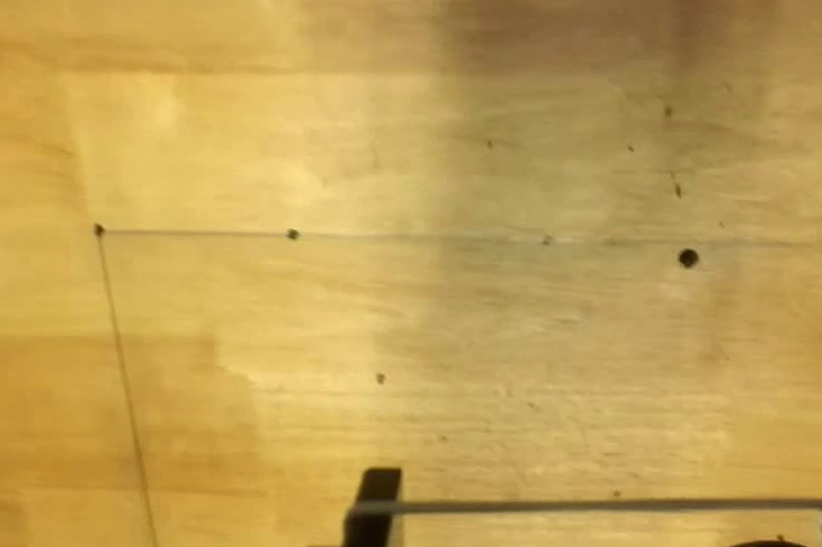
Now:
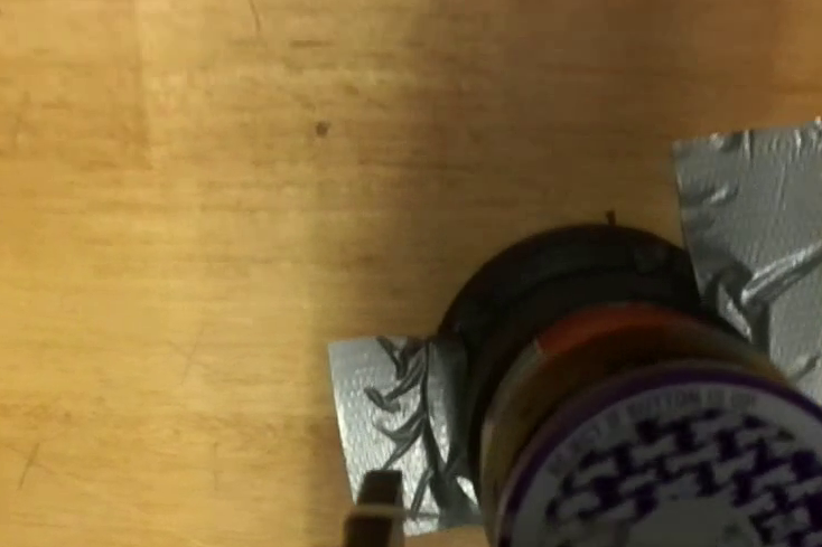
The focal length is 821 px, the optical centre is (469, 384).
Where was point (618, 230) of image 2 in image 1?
[785, 546]
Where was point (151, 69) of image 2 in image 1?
[524, 463]
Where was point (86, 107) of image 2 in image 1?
[486, 480]
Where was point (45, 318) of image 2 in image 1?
out of view
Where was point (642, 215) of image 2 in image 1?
[798, 537]
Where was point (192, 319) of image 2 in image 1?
out of view
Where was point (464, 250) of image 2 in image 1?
out of view
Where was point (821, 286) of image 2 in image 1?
out of view
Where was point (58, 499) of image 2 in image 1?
out of view
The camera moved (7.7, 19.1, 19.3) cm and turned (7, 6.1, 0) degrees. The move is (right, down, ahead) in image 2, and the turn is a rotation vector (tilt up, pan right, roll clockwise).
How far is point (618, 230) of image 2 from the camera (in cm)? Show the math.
Same point in image 1: (785, 546)
Lens distortion: small
Corrected for the turn = (785, 546) rotated by (-7, -6.1, 0) degrees = (696, 646)
Disparity in y = 646 − 230 = 416 px
Pixels from centre = 646 − 384 = 262 px
Depth = (focal length × move down − pixels from centre × move ahead) ÷ disparity = (821 × 19.1 − 262 × 19.3) ÷ 416 = (15681.1 − 5056.6) ÷ 416 = 10624.5 ÷ 416 = 25.5 cm
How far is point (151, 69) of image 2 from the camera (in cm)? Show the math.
Same point in image 1: (524, 463)
Lens distortion: small
Corrected for the turn = (524, 463) rotated by (-7, -6.1, 0) degrees = (437, 566)
Disparity in y = 566 − 69 = 497 px
Pixels from centre = 566 − 384 = 182 px
Depth = (focal length × move down − pixels from centre × move ahead) ÷ disparity = (821 × 19.1 − 182 × 19.3) ÷ 497 = (15681.1 − 3512.6) ÷ 497 = 12168.5 ÷ 497 = 24.5 cm
